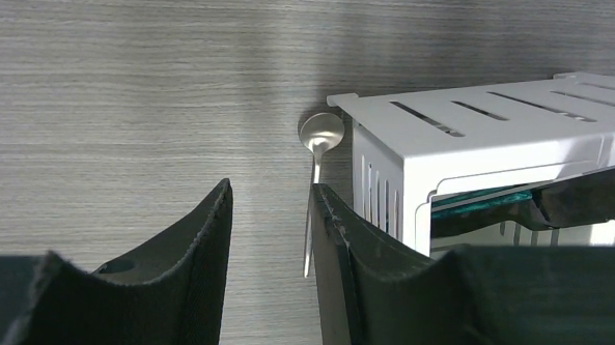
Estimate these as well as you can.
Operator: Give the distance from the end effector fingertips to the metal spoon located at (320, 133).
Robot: 12.5cm
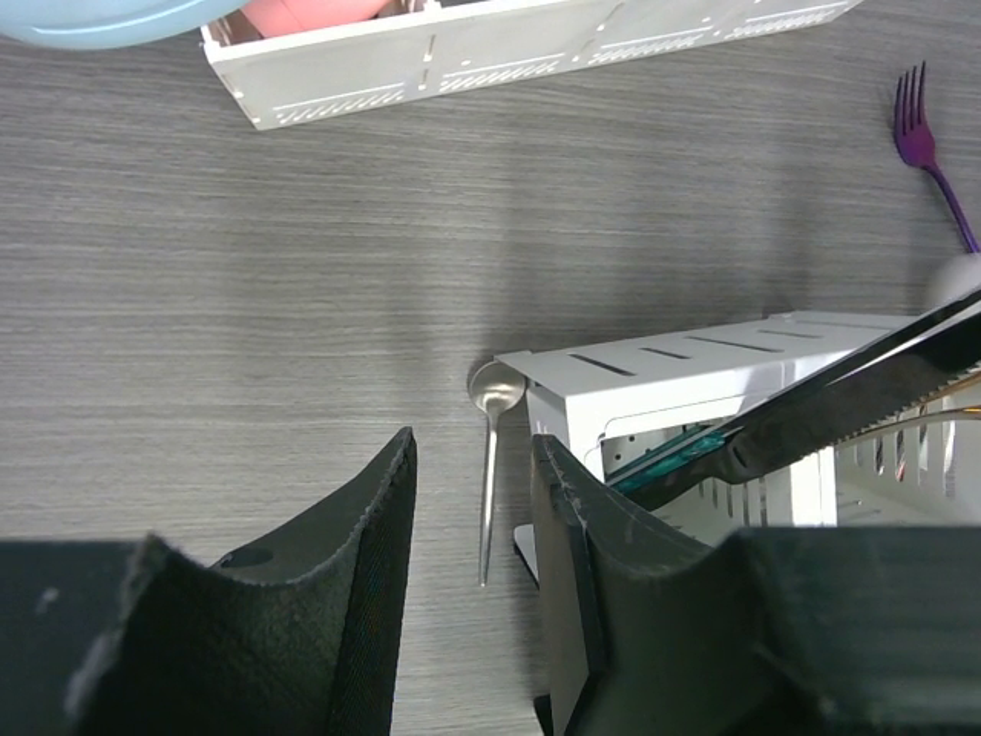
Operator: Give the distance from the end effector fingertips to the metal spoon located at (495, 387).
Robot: 17.9cm
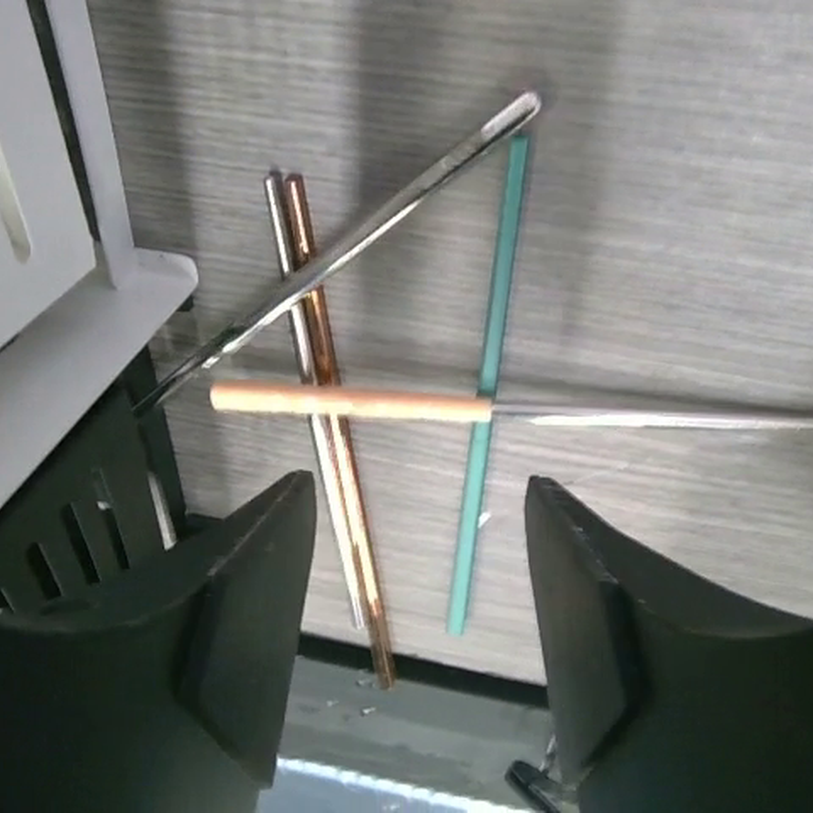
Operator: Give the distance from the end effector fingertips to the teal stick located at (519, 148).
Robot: 7.7cm
